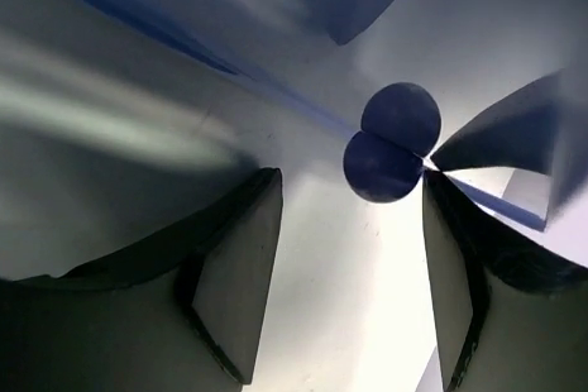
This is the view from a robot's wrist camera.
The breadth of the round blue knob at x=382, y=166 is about 2.1 centimetres.
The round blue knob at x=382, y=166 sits 13.5 centimetres from the camera.
